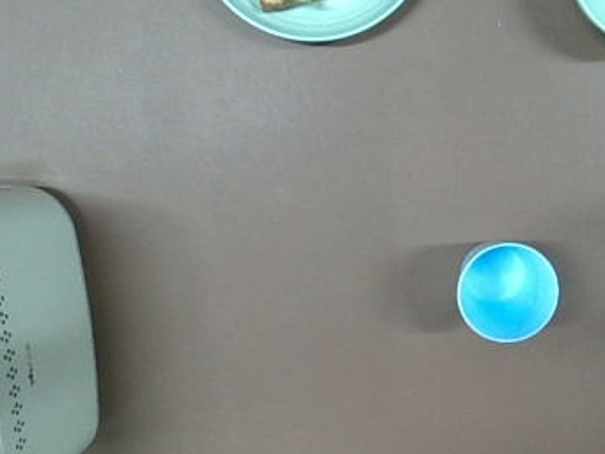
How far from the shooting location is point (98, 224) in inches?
25.05

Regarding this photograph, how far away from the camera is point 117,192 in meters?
0.630

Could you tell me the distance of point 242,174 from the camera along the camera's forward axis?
612mm

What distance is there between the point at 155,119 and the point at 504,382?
1.266 feet

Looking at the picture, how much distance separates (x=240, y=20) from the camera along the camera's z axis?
23.49 inches

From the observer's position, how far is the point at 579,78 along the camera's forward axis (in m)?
0.561

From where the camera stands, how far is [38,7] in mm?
621

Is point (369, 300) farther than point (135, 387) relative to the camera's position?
No

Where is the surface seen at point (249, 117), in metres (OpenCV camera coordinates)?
(-0.044, -0.093, 0.605)

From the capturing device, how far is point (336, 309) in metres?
0.614

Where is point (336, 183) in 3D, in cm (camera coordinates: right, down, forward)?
(3.0, -3.7, 60.1)

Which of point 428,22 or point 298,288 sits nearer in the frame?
point 428,22

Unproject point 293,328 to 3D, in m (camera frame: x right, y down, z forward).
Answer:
(-0.007, 0.092, 0.622)

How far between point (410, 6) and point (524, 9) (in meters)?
0.094

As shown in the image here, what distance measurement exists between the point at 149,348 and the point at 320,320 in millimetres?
159

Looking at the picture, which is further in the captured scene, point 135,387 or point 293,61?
point 135,387

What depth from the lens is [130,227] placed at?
632 millimetres

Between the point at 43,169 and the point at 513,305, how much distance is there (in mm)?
428

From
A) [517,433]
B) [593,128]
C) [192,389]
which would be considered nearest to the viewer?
[593,128]

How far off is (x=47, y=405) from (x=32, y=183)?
203 mm

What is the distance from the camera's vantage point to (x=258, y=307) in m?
0.624

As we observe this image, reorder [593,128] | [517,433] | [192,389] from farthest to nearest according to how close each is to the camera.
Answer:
[192,389] > [517,433] > [593,128]

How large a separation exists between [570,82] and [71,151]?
43.4cm
